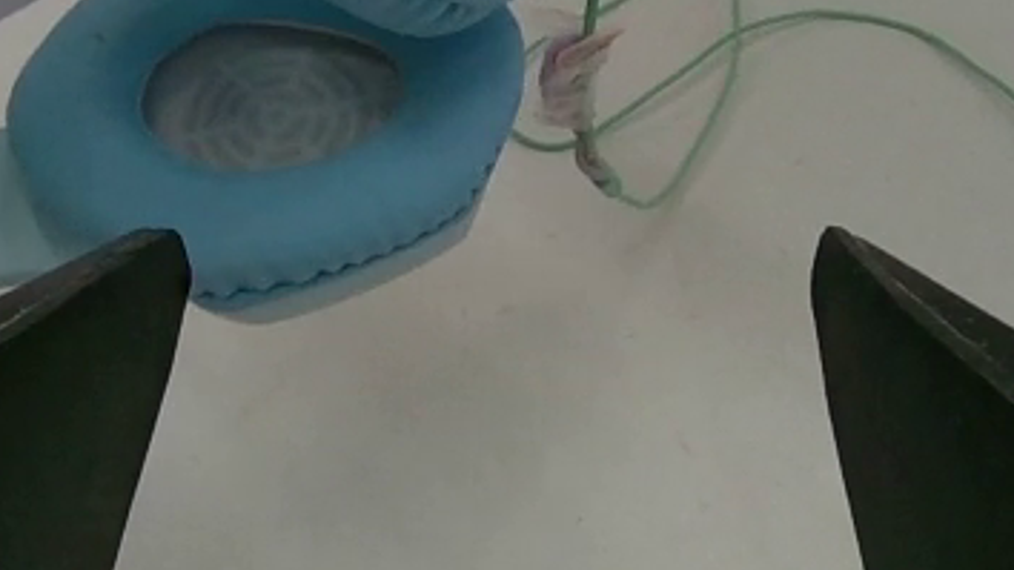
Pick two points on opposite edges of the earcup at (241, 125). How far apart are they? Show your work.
Real span: about 11.7 cm
Endpoints: (28, 68), (479, 189)
Span in pixels = sqrt((479 - 28)^2 + (189 - 68)^2) = 467 px
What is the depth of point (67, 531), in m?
0.116
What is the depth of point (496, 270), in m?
0.504
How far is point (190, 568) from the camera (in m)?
0.427
